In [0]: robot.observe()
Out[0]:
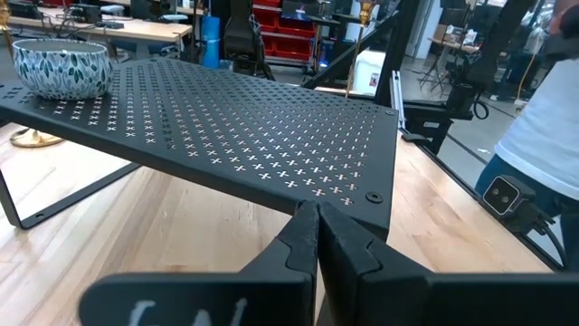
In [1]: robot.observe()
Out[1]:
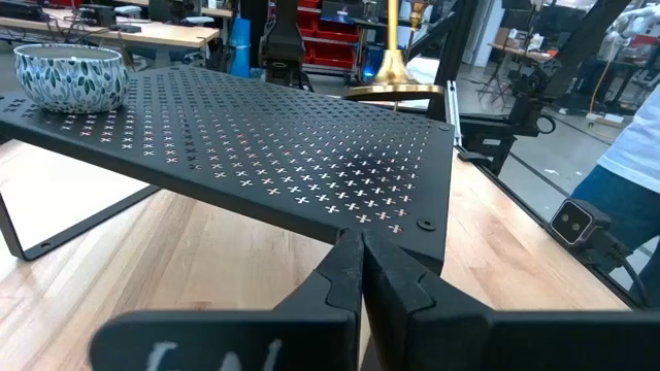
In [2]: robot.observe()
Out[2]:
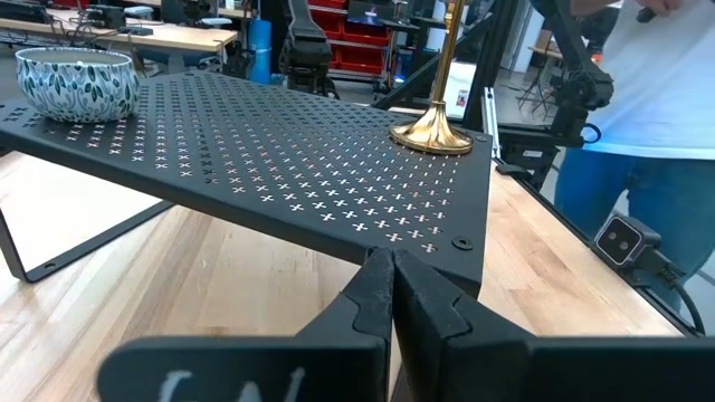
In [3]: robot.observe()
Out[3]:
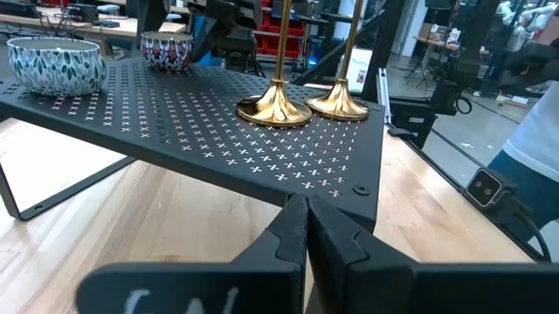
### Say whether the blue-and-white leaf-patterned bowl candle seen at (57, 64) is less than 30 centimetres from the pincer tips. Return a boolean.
true

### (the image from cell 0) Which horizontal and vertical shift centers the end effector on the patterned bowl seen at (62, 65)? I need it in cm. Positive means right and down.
[-17.5, -5.2]

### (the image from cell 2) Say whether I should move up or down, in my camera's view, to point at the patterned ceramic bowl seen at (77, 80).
up

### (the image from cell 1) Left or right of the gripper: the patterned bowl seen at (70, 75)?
left

